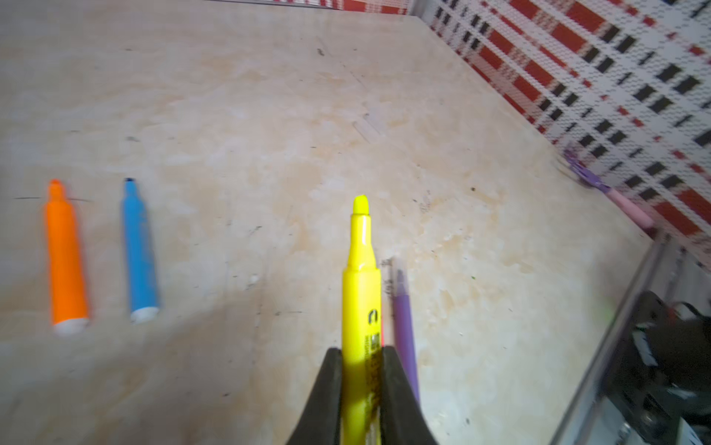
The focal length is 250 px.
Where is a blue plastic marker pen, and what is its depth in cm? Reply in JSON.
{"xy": [137, 234], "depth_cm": 19.4}
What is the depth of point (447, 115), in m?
0.452
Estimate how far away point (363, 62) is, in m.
0.459
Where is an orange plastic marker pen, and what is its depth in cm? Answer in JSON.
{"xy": [70, 309], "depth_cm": 15.9}
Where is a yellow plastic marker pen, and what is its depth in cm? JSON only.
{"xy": [359, 402], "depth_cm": 7.1}
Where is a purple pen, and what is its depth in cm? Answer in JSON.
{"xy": [401, 299], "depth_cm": 23.3}
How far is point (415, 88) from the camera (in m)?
0.468
